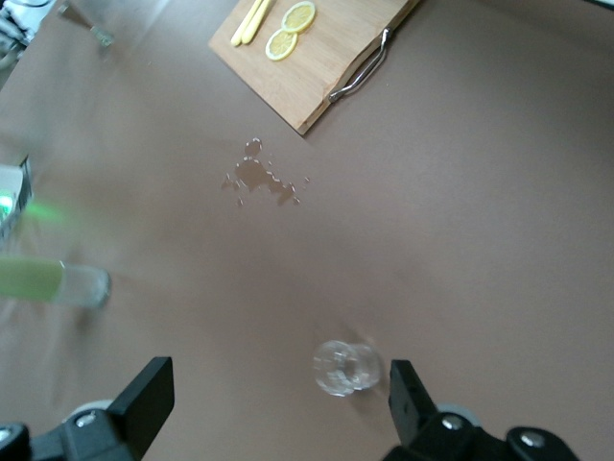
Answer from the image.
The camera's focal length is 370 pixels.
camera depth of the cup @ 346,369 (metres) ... 0.40
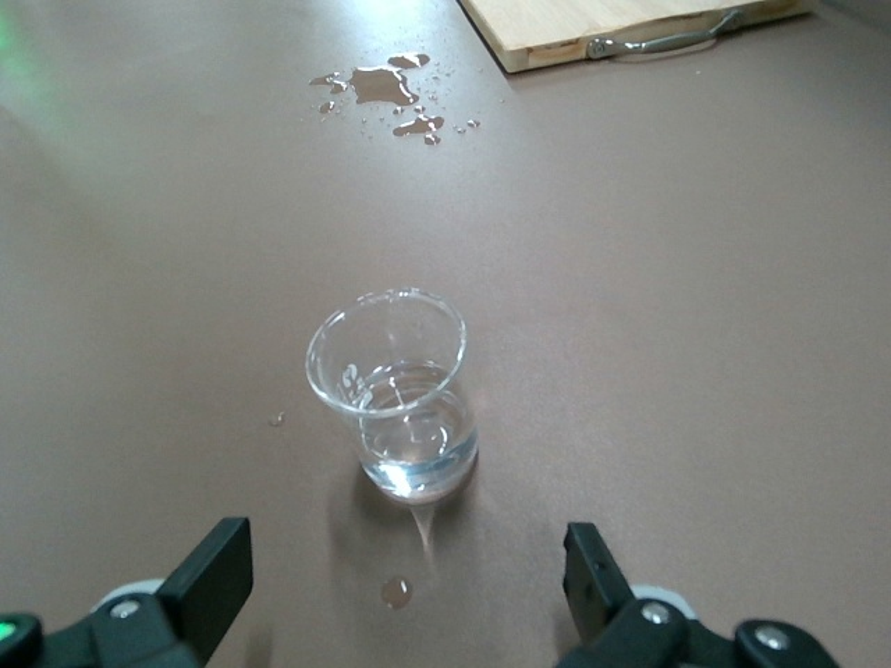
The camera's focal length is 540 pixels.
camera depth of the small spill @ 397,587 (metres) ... 0.17
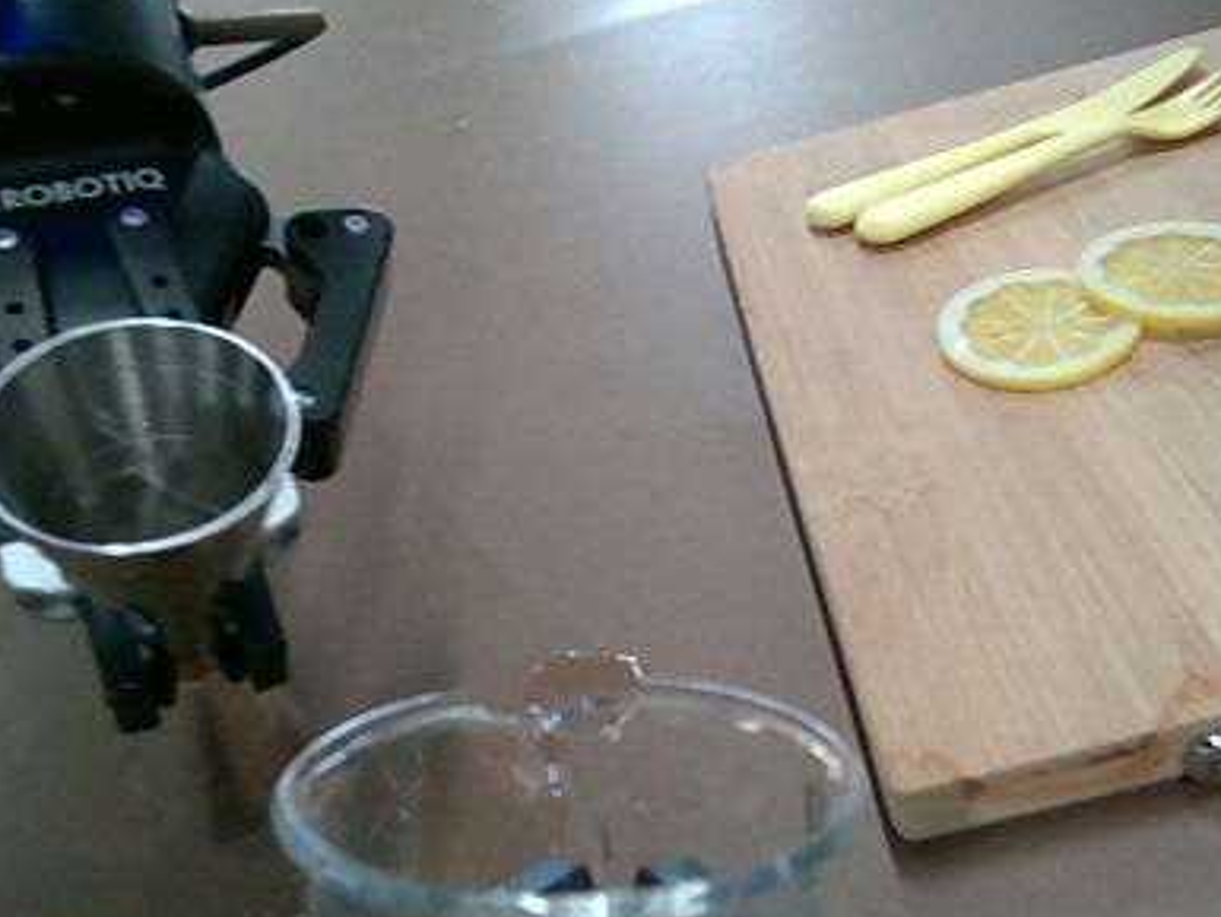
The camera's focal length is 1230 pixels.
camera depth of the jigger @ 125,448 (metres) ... 0.21
